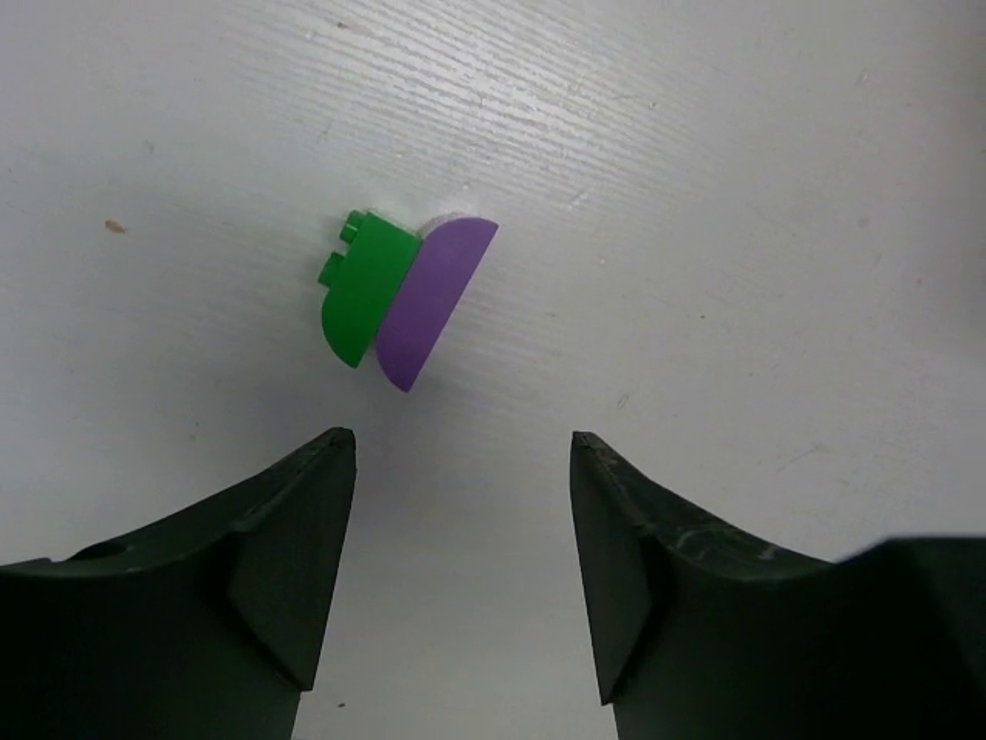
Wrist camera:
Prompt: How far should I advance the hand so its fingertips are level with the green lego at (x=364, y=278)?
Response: 6.3 cm

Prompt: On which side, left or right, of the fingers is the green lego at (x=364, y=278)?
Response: Left

